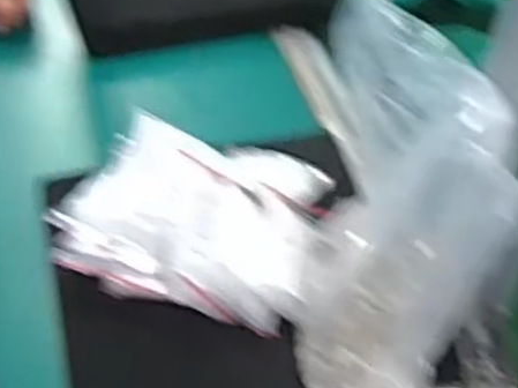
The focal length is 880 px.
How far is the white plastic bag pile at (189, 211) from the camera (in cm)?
62.6
